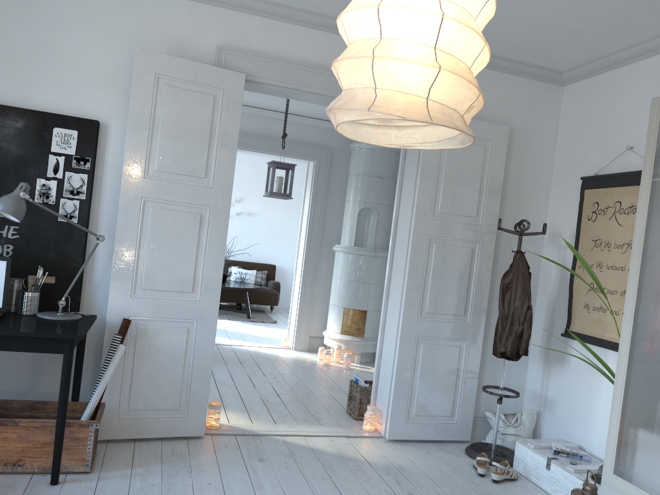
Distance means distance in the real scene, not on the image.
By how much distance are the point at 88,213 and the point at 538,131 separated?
3.23 m

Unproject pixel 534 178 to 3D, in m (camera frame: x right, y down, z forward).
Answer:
(1.56, -0.61, 4.35)

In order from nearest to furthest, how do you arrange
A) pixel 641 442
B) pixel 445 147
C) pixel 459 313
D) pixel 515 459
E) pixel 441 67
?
pixel 441 67 → pixel 445 147 → pixel 515 459 → pixel 459 313 → pixel 641 442

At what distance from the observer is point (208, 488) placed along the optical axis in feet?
9.80

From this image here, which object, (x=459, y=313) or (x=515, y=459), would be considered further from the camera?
(x=459, y=313)

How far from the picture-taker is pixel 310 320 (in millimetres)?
7002

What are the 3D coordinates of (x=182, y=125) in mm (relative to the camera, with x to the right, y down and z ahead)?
(-899, -806, 3472)

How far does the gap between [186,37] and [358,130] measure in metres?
2.63

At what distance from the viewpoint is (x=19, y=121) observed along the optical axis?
3.29 m

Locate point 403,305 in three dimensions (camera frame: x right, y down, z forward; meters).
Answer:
(0.51, 0.33, 4.02)

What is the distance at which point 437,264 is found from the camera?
406 cm

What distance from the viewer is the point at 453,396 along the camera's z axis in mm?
4157

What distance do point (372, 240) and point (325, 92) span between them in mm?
3045

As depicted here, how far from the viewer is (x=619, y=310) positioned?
359 centimetres

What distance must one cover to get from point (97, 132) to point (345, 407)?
2865 mm

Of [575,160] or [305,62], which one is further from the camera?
[575,160]

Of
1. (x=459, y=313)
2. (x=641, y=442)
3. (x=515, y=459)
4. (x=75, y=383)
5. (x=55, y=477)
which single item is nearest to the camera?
(x=55, y=477)

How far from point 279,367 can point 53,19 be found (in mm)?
3816

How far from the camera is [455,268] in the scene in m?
4.10

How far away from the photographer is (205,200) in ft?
11.7

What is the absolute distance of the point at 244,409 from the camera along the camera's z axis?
4.39 m

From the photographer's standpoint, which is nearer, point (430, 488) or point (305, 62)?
point (430, 488)

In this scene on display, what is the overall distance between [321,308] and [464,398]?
3132 millimetres
